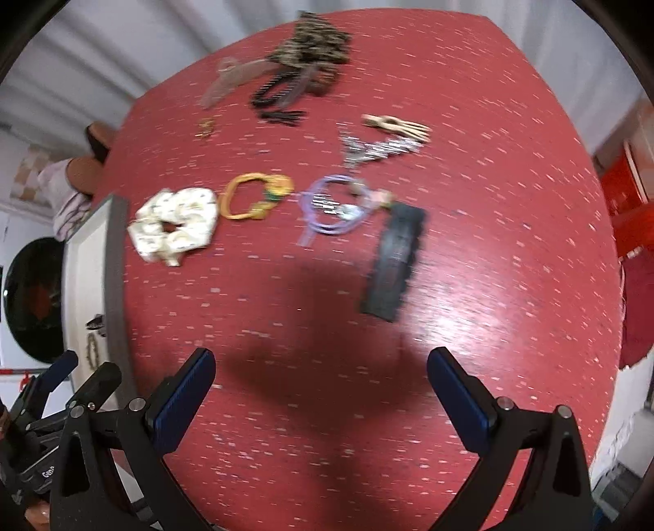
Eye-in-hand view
For this image, determine the depth of the black comb clip @ (x=394, y=261).
Answer:
16.5 centimetres.
Quick one: depth of the point at (x=263, y=284)?
Answer:
19.7 centimetres.
Is the distance from the camera to the point at (x=443, y=479) greater than the distance to the point at (x=212, y=373)? Answer yes or no.
Answer:
Yes.
Tell me how far into the scene the point at (x=291, y=406) sits, measured from the camera.
Answer:
17.8 centimetres.
Distance of the point at (x=332, y=387) from camera < 40 centimetres? Answer yes or no.
Answer:
Yes.
